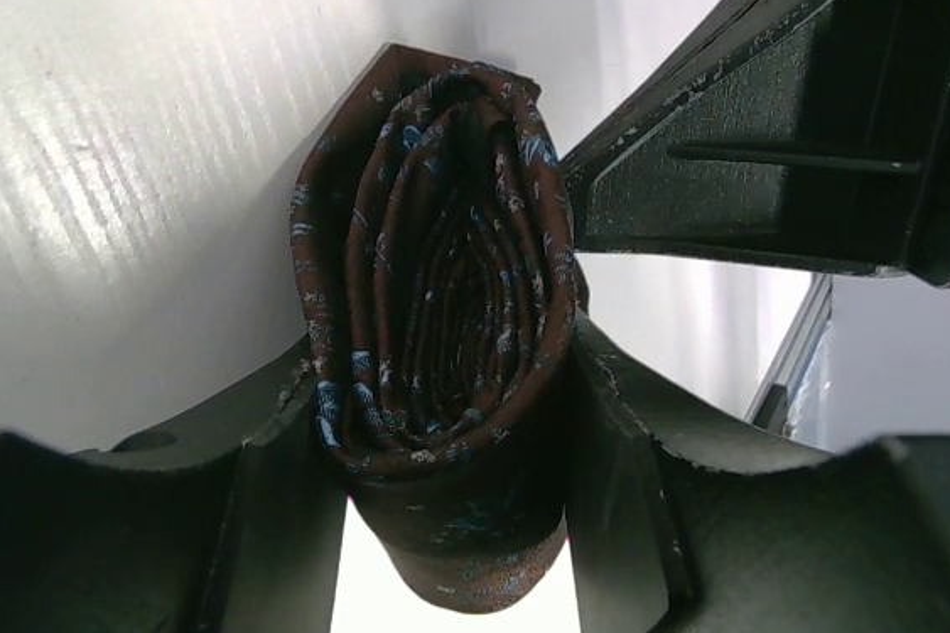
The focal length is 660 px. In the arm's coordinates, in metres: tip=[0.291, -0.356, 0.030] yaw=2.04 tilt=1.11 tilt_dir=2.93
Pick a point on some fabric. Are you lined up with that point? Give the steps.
Fabric: at (441, 284)
Going straight down, the gripper lands at: (388, 304)
Error right in the image ≈ -0.014 m (measured in the arm's xy plane; from this camera angle, the point appears right of the landing spot)
Error up in the image ≈ 0.009 m
Image right, in the arm's axes = (cos(yaw), sin(yaw)) = (cos(2.04), sin(2.04)) = (-0.452, 0.892)
Image up, in the arm's axes = (-sin(yaw), cos(yaw)) = (-0.892, -0.452)
Move = error right × image right + error up × image up = -0.014 × (-0.452, 0.892) + 0.009 × (-0.892, -0.452) = (-0.002, -0.017) m
New position = tip + move = (0.291, -0.356) + (-0.002, -0.017) = (0.289, -0.373) m
Length of the move = √((-0.002)² + (-0.017)²) = 0.017 m
Lined up (within 0.02 m)? 0.017 < 0.02, so yes
